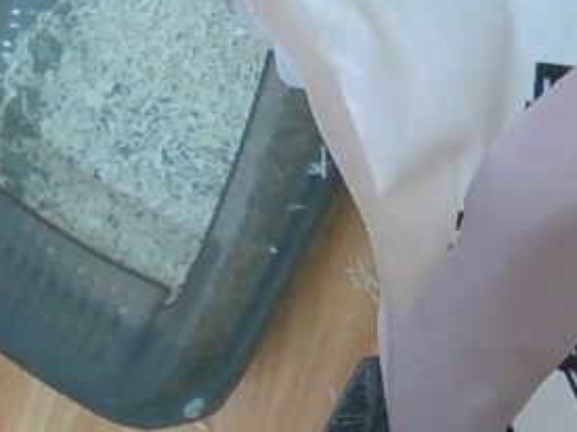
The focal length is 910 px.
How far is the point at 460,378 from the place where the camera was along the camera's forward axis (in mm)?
96

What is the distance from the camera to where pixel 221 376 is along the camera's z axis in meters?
0.40

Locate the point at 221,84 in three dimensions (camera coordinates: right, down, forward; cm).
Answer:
(-3.1, -6.4, 46.1)

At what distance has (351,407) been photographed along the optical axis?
0.12 m

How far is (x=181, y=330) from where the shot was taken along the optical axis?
15.13 inches

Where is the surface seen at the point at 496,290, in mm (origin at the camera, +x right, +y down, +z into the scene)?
(22, 8, 96)

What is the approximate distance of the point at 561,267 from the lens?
94 millimetres

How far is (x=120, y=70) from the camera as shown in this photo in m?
0.49

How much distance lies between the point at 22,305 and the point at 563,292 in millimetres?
381

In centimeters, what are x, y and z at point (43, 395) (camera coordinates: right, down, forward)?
(-14.0, 10.5, 54.2)

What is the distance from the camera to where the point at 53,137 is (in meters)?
0.52

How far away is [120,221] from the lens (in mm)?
499

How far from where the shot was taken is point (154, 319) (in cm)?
39.8

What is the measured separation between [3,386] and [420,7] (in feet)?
1.55
